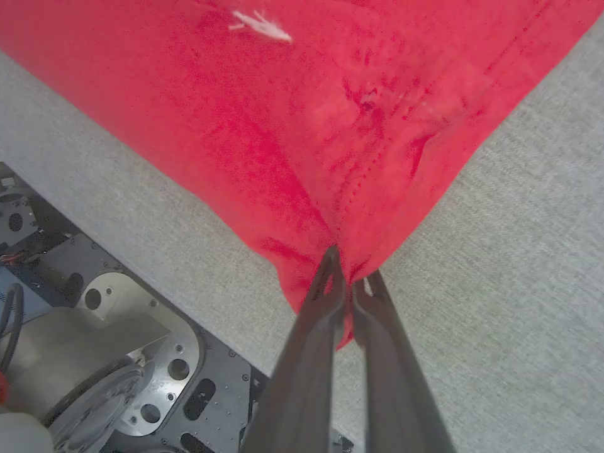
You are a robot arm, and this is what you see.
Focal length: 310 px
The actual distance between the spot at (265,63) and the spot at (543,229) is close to 13 cm.
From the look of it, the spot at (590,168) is 10 cm from the camera.
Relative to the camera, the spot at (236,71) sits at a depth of 13 cm.
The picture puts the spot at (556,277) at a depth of 11 cm.
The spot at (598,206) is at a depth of 10 cm.
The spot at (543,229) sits 11 cm from the camera.
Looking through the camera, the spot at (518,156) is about 11 cm away.
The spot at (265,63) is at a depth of 13 cm.
